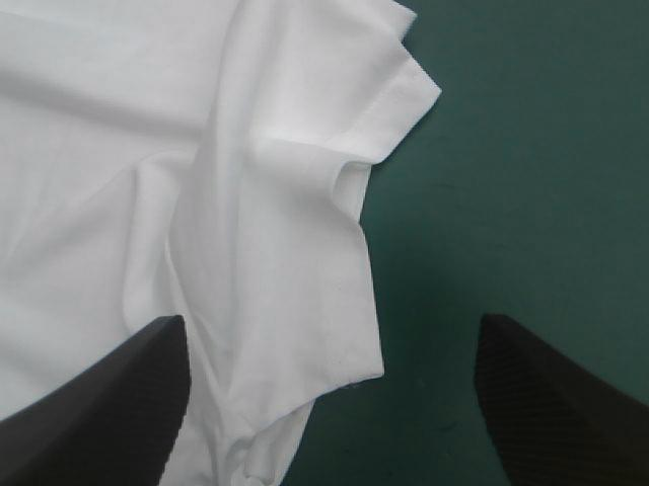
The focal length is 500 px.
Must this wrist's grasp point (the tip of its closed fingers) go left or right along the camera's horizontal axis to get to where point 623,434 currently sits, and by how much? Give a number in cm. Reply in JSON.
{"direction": "right", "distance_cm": 4.1}

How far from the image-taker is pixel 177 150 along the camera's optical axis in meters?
0.24

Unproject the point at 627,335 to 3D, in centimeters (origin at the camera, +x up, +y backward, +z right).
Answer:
(-4.9, -21.3, 12.8)

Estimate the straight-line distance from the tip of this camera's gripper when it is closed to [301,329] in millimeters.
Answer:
108

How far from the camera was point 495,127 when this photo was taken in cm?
22.8

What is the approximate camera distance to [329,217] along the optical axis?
23.1cm

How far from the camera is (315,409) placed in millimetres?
228

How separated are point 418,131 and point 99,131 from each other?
0.15 meters

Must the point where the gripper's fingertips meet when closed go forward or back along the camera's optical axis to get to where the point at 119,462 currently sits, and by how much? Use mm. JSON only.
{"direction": "back", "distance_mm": 36}

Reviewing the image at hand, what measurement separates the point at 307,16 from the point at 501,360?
0.615 feet

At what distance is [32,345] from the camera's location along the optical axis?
0.24m

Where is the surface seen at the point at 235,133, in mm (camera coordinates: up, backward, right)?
(41, -239, -42)

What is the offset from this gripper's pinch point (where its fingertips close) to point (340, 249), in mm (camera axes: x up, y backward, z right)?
(18, -107, 6)

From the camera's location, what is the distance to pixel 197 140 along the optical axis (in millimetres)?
241

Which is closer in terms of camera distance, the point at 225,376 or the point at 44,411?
the point at 44,411

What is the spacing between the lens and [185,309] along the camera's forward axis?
0.24m

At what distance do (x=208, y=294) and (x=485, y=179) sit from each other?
138 millimetres

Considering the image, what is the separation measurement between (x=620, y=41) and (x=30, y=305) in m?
0.30

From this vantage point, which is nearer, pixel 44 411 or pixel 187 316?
pixel 44 411

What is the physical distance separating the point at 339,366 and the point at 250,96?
0.434 ft

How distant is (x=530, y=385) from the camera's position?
0.308 ft

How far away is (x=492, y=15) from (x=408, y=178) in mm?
84

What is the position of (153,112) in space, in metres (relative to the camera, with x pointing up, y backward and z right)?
(0.052, -0.243, -0.082)

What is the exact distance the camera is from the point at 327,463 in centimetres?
22.5
